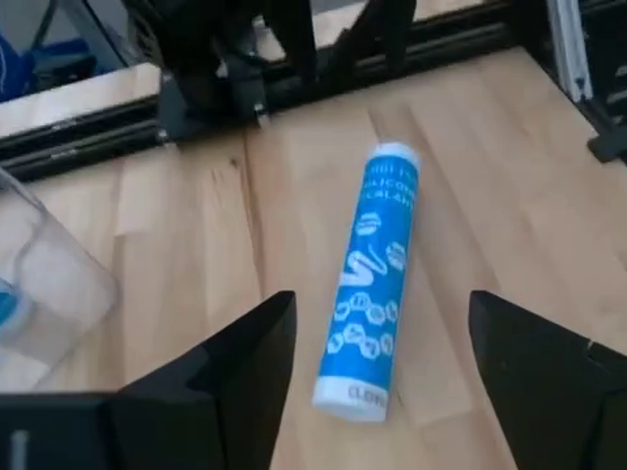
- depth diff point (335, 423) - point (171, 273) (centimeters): -10.6
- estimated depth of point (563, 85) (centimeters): 41.5
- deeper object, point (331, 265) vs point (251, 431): point (331, 265)
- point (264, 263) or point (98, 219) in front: point (264, 263)
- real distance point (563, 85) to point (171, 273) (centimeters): 42.9
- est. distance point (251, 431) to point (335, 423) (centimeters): 23.5
